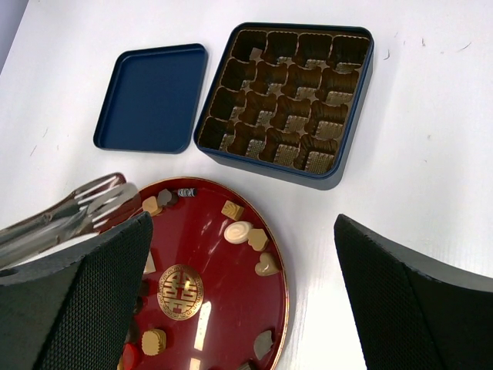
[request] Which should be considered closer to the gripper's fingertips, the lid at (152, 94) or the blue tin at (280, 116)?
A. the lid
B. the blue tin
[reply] B
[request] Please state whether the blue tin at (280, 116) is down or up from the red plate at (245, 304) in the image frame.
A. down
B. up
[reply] B
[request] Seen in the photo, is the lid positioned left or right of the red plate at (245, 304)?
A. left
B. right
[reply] A
